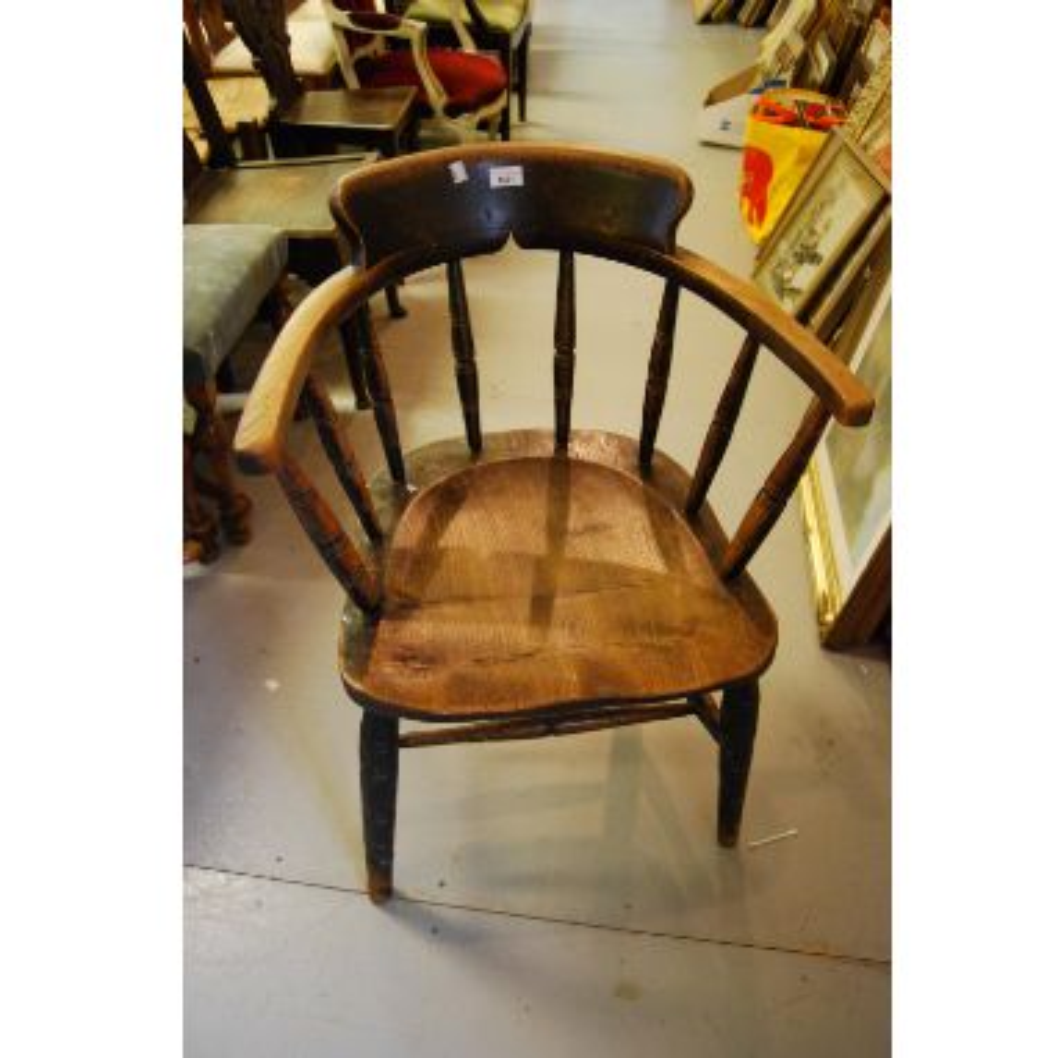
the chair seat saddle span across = 38.0 centimetres
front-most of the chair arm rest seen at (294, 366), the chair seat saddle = The chair arm rest
